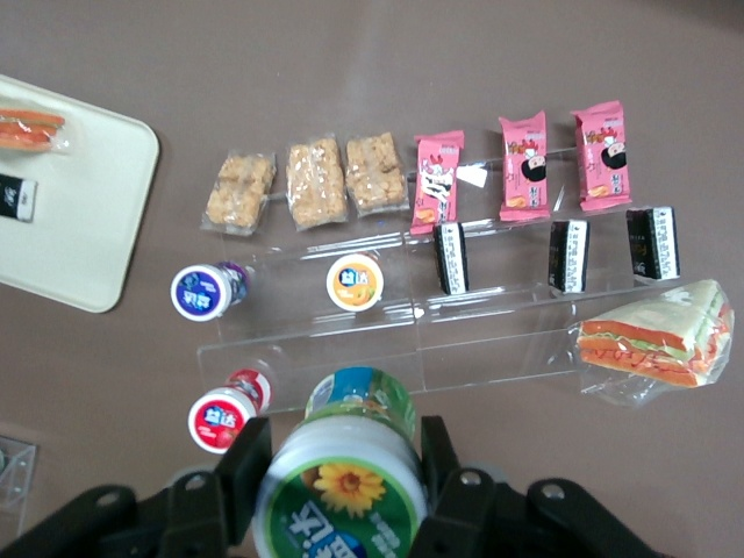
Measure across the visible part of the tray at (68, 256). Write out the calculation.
True size ~ 27.0 cm
Edges: (32, 292), (82, 102)
Size in pixels = sqrt((82 - 32)**2 + (292 - 102)**2) = 196 px
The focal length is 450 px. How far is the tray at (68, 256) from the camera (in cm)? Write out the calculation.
Depth = focal length * true size / size in pixels = 450 * 27.0 / 196 = 62.0 cm
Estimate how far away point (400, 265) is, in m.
0.597
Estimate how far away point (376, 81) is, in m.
0.581
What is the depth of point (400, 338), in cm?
60.9
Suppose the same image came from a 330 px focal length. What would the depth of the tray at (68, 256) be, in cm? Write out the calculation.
Depth = focal length * true size / size in pixels = 330 * 27.0 / 196 = 45.5 cm
